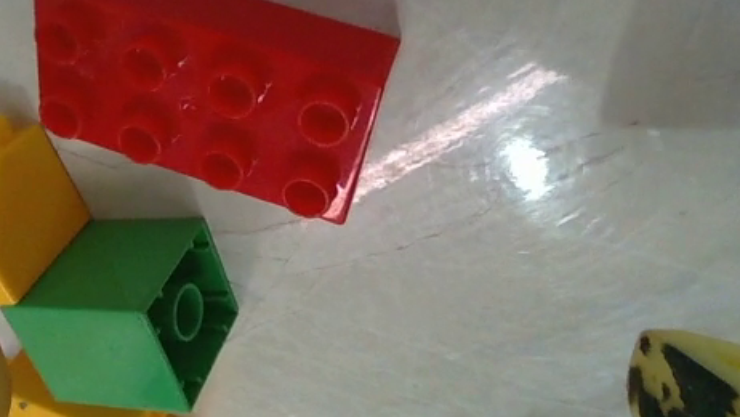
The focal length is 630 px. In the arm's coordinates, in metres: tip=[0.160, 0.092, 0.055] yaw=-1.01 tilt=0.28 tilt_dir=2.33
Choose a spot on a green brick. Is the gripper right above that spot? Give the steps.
Green brick: at (122, 315)
Where the gripper would land: (376, 184)
Error right in the picture ≈ -0.047 m
Error up in the picture ≈ -0.020 m
Picture right, in the arm's axes = (cos(yaw), sin(yaw)) = (cos(-1.01), sin(-1.01)) = (0.532, -0.847)
Picture up, in the arm's axes = (-sin(yaw), cos(yaw)) = (0.847, 0.532)
Move = error right × picture right + error up × picture up = -0.047 × (0.532, -0.847) + (-0.020) × (0.847, 0.532) = (-0.042, 0.029) m
Target = tip + move = (0.160, 0.092) + (-0.042, 0.029) = (0.118, 0.121) m
Distance to move = √((-0.042)² + 0.029²) = 0.051 m
Lined up (within 0.02 m)? 0.051 ≥ 0.02, so no
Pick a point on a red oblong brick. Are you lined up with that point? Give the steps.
Red oblong brick: at (210, 85)
Where the gripper would land: (376, 184)
Error right in the picture ≈ -0.026 m
Error up in the picture ≈ 0.030 m
Picture right, in the arm's axes = (cos(yaw), sin(yaw)) = (cos(-1.01), sin(-1.01)) = (0.532, -0.847)
Picture up, in the arm's axes = (-sin(yaw), cos(yaw)) = (0.847, 0.532)
Move = error right × picture right + error up × picture up = -0.026 × (0.532, -0.847) + 0.030 × (0.847, 0.532) = (0.012, 0.038) m
Target = tip + move = (0.160, 0.092) + (0.012, 0.038) = (0.172, 0.130) m
Distance to move = √(0.012² + 0.038²) = 0.040 m
Lined up (within 0.02 m)? 0.040 ≥ 0.02, so no
